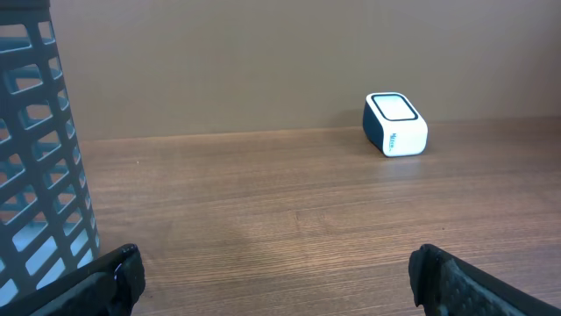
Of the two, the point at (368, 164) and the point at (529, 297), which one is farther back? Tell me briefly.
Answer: It would be the point at (368, 164).
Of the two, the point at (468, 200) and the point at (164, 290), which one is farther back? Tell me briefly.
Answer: It would be the point at (468, 200).
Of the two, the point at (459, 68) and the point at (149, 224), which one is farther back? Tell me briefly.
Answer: It would be the point at (459, 68).
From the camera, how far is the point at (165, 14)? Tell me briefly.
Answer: Roughly 50.6 centimetres from the viewpoint.
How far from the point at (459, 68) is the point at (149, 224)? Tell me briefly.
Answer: Roughly 69.2 centimetres in a straight line.
